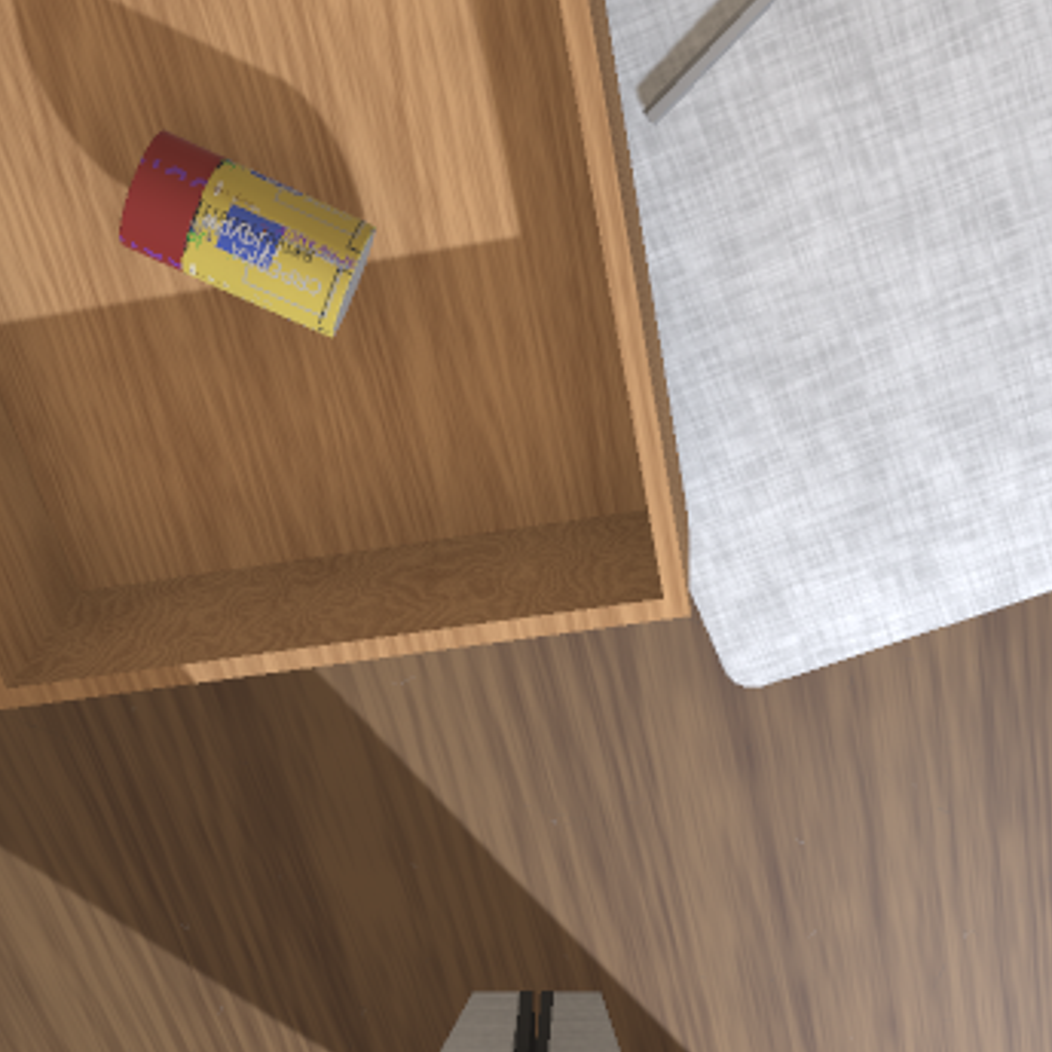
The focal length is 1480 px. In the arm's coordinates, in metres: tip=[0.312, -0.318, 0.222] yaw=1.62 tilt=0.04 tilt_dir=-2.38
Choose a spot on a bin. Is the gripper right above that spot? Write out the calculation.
Bin: pixel (163, 402)
Spot straight below the gripper: (619, 299)
Gap right in the picture ~ -0.143 m
Gap up in the picture ~ -0.049 m
Picture right, in the arm's axes = (cos(yaw), sin(yaw)) = (cos(1.62), sin(1.62)) = (-0.049, 0.999)
Picture up, in the arm's axes = (-sin(yaw), cos(yaw)) = (-0.999, -0.049)
Move = gap right * picture right + gap up * picture up = -0.143 * (-0.049, 0.999) + (-0.049) * (-0.999, -0.049) = (0.056, -0.140) m
Goal = tip + move = (0.312, -0.318) + (0.056, -0.140) = (0.368, -0.458) m
Distance to move = sqrt(0.056**2 + (-0.140)**2) = 0.151 m
Lined up (within 0.02 m)? 0.151 >= 0.02, so no
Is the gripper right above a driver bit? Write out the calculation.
Driver bit: pixel (735, 29)
Spot straight below the gripper: (619, 299)
Gap right in the picture ~ 0.029 m
Gap up in the picture ~ 0.055 m
Picture right, in the arm's axes = (cos(yaw), sin(yaw)) = (cos(1.62), sin(1.62)) = (-0.049, 0.999)
Picture up, in the arm's axes = (-sin(yaw), cos(yaw)) = (-0.999, -0.049)
Move = gap right * picture right + gap up * picture up = 0.029 * (-0.049, 0.999) + 0.055 * (-0.999, -0.049) = (-0.056, 0.026) m
Goal = tip + move = (0.312, -0.318) + (-0.056, 0.026) = (0.256, -0.292) m
Distance to move = sqrt((-0.056)**2 + 0.026**2) = 0.062 m
Lined up (within 0.02 m)? 0.062 >= 0.02, so no
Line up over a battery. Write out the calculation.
Battery: pixel (246, 233)
Spot straight below the gripper: (619, 299)
Gap right in the picture ~ -0.101 m
Gap up in the picture ~ 0.010 m
Picture right, in the arm's axes = (cos(yaw), sin(yaw)) = (cos(1.62), sin(1.62)) = (-0.049, 0.999)
Picture up, in the arm's axes = (-sin(yaw), cos(yaw)) = (-0.999, -0.049)
Move = gap right * picture right + gap up * picture up = -0.101 * (-0.049, 0.999) + 0.010 * (-0.999, -0.049) = (-0.005, -0.101) m
Goal = tip + move = (0.312, -0.318) + (-0.005, -0.101) = (0.307, -0.419) m
Distance to move = sqrt((-0.005)**2 + (-0.101)**2) = 0.101 m
Lined up before the move (within 0.02 m)? 0.101 >= 0.02, so no
